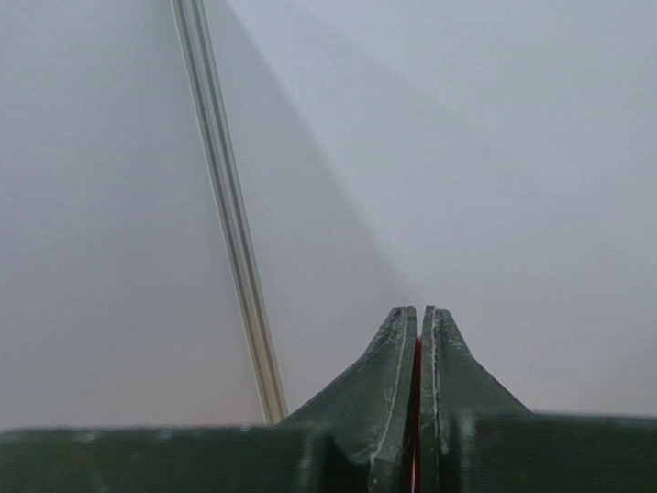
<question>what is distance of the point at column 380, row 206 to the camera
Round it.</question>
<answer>about 0.83 m</answer>
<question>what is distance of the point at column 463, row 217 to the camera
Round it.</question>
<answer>about 0.74 m</answer>
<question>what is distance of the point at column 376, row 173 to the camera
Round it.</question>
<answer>about 0.81 m</answer>
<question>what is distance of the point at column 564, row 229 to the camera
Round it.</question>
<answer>about 0.66 m</answer>
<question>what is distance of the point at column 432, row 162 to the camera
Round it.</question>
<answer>about 0.75 m</answer>
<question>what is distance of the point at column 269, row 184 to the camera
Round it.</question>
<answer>about 0.95 m</answer>
